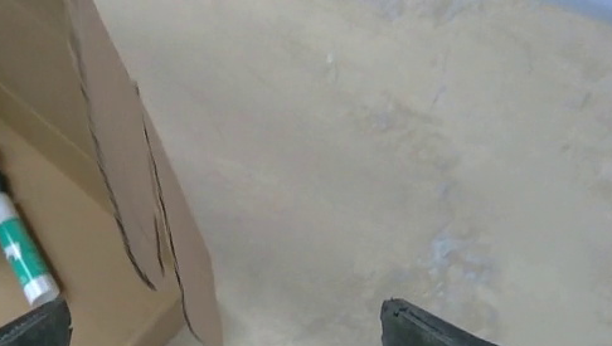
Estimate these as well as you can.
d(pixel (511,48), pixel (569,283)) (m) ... 0.197
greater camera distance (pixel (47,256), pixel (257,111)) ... pixel (257,111)
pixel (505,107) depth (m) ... 0.446
